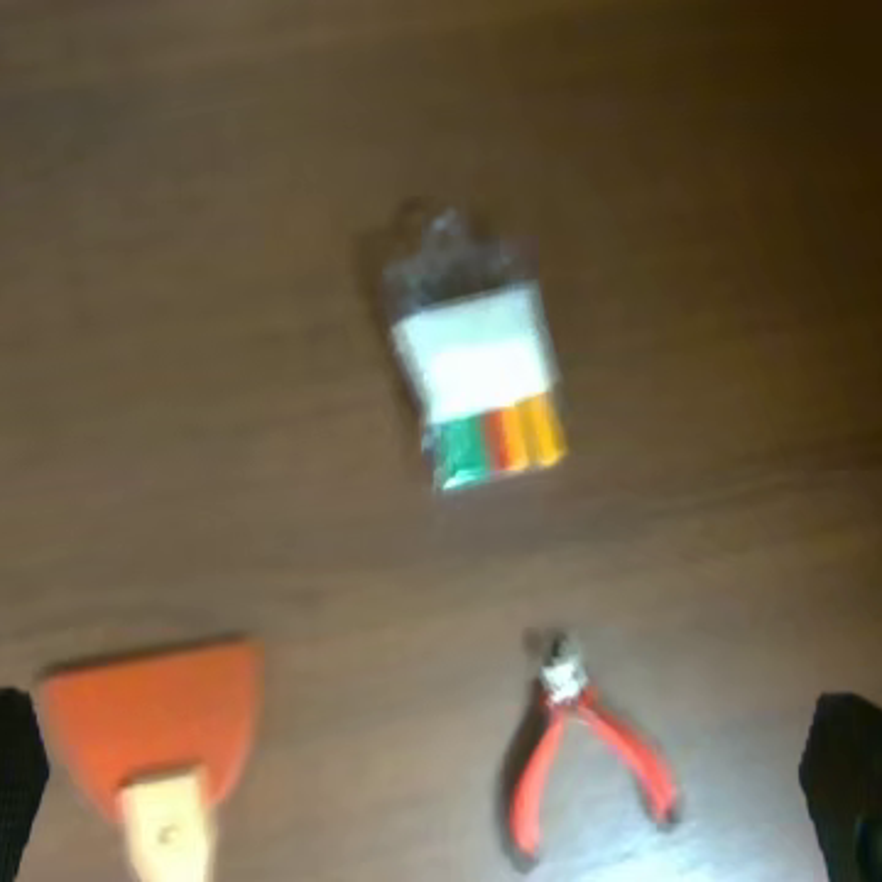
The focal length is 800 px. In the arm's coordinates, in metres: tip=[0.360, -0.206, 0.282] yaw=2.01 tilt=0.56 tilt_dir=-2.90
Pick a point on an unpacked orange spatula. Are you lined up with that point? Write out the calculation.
Unpacked orange spatula: at (153, 714)
Going straight down, the gripper lands at: (341, 580)
Error right in the image ≈ -0.086 m
Error up in the image ≈ -0.062 m
Image right, in the arm's axes = (cos(yaw), sin(yaw)) = (cos(2.01), sin(2.01)) = (-0.425, 0.905)
Image up, in the arm's axes = (-sin(yaw), cos(yaw)) = (-0.905, -0.425)
Move = error right × image right + error up × image up = -0.086 × (-0.425, 0.905) + (-0.062) × (-0.905, -0.425) = (0.093, -0.051) m
Target = tip + move = (0.360, -0.206) + (0.093, -0.051) = (0.453, -0.257) m
Length of the move = √(0.093² + (-0.051)²) = 0.106 m
Lined up (within 0.02 m)? 0.106 ≥ 0.02, so no
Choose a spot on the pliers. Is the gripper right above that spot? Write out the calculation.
Pliers: at (564, 694)
Going straight down, the gripper lands at: (341, 580)
Error right in the image ≈ 0.107 m
Error up in the image ≈ -0.054 m
Image right, in the arm's axes = (cos(yaw), sin(yaw)) = (cos(2.01), sin(2.01)) = (-0.425, 0.905)
Image up, in the arm's axes = (-sin(yaw), cos(yaw)) = (-0.905, -0.425)
Move = error right × image right + error up × image up = 0.107 × (-0.425, 0.905) + (-0.054) × (-0.905, -0.425) = (0.003, 0.120) m
Target = tip + move = (0.360, -0.206) + (0.003, 0.120) = (0.363, -0.086) m
Length of the move = √(0.003² + 0.120²) = 0.120 m
Lined up (within 0.02 m)? 0.120 ≥ 0.02, so no
